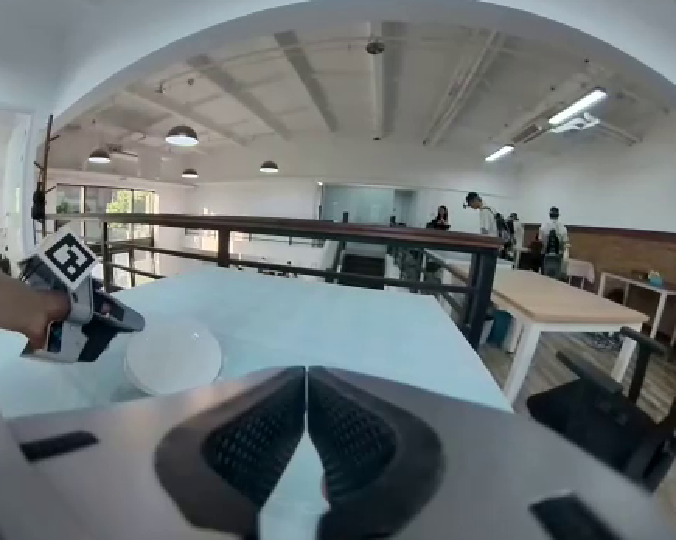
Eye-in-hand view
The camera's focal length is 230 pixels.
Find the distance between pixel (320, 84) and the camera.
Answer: It's roughly 3.79 m from the lens.
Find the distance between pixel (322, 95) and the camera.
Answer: It's roughly 4.17 m from the lens.
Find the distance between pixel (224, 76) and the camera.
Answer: It's roughly 3.13 m from the lens.
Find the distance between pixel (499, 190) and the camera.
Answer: It's roughly 5.34 m from the lens.
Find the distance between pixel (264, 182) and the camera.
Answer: It's roughly 5.82 m from the lens.
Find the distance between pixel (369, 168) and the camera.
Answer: It's roughly 5.75 m from the lens.
